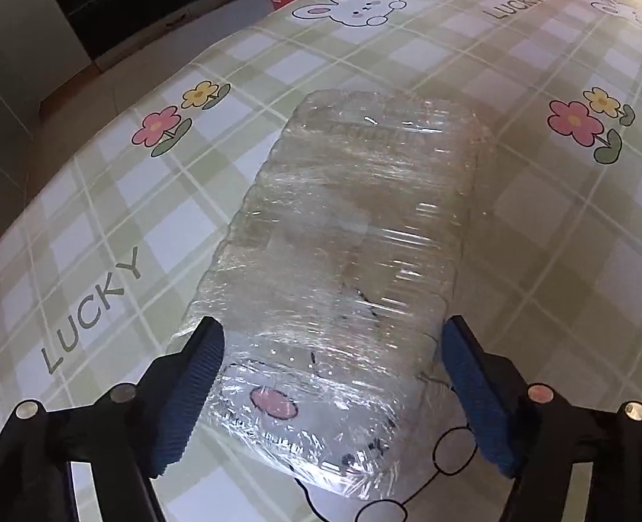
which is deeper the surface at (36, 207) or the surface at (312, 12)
The surface at (312, 12)
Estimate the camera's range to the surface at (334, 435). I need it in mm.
Around 117 millimetres
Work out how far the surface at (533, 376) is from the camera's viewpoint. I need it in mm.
Around 113 millimetres
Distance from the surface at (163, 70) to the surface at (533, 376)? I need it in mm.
Around 1496 millimetres
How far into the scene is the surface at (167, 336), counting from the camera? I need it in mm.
Around 149 millimetres
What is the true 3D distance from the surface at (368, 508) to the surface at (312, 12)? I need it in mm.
Around 338 millimetres
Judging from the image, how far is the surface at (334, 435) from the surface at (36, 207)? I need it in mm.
Around 262 millimetres
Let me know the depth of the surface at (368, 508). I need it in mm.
Around 105 millimetres
